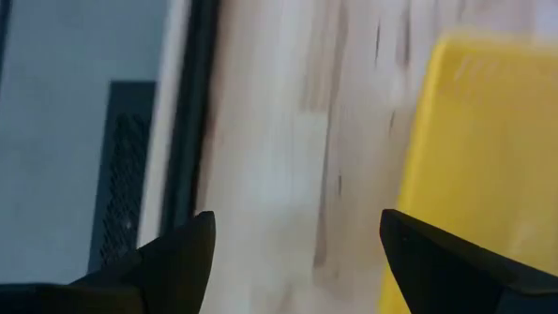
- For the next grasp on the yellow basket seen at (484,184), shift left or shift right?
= right
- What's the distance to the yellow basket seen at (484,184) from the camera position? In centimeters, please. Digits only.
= 20.3
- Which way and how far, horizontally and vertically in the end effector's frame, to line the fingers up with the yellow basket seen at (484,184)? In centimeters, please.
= right: 13.5, then down: 2.2
